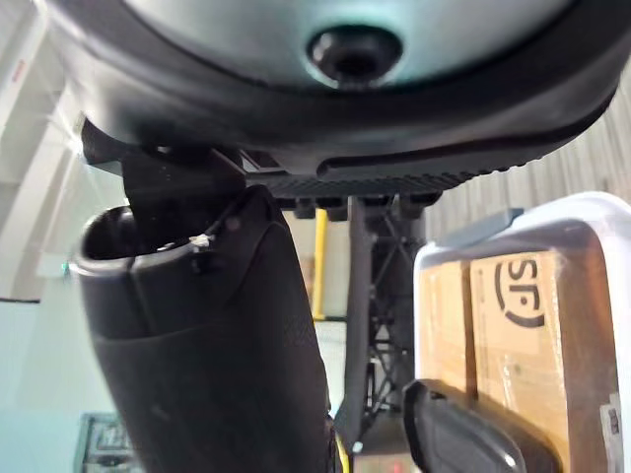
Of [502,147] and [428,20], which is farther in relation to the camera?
[502,147]

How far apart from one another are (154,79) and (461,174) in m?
0.07

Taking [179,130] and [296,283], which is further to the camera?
[296,283]

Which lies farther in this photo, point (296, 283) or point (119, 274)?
point (296, 283)

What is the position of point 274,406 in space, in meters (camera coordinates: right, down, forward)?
(-0.010, 0.037, 0.066)

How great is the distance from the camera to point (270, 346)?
0.06 metres

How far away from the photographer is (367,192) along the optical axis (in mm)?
84

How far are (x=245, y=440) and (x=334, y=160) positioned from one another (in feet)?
0.20

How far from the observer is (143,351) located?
0.168 feet

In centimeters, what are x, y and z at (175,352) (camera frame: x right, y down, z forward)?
(-2.5, 1.9, 5.1)

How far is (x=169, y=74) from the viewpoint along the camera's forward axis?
45 millimetres

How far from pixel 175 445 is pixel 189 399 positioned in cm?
1.3

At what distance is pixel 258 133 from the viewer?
0.169 ft

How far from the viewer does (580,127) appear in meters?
0.06

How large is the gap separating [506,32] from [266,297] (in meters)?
0.06

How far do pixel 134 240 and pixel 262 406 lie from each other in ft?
0.14

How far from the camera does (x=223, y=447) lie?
0.200 ft

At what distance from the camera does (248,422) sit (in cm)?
6.2

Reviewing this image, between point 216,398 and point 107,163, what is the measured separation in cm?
5.3

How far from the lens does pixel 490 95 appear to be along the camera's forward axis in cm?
5.0

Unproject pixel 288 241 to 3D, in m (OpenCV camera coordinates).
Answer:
(-0.008, 0.000, 0.073)
